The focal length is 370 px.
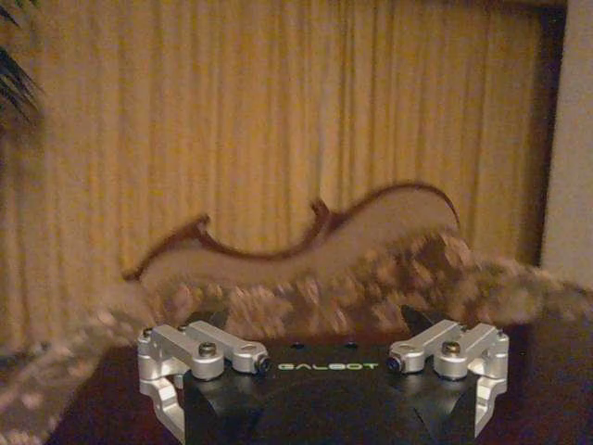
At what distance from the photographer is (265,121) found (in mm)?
2219

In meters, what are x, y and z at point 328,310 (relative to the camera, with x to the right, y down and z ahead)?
(0.131, 0.360, 1.576)

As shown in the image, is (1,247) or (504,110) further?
(504,110)

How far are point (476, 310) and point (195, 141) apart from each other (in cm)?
170.0

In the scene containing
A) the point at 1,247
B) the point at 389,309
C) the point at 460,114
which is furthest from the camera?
the point at 460,114

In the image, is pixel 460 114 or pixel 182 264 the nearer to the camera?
pixel 182 264

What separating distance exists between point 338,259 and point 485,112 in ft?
5.526

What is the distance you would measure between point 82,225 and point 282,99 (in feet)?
4.515

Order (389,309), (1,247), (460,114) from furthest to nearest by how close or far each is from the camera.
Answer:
(460,114)
(1,247)
(389,309)

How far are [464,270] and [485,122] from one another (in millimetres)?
1430

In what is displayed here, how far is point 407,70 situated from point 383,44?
0.236 m

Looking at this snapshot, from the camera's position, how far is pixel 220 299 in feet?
4.789

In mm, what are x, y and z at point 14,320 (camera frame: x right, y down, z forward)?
(-1590, 525, 2027)

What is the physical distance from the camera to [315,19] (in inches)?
87.19

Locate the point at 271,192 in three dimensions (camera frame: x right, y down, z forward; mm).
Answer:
(-164, -215, 2292)

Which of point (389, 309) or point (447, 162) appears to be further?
point (447, 162)

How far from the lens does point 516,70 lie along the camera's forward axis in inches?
101.84

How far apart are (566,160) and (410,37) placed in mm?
1232

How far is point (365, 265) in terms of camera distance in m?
1.636

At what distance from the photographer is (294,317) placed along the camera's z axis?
1.529 m

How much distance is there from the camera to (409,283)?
5.315ft

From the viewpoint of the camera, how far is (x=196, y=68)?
2.094 meters

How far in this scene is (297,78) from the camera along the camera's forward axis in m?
2.224
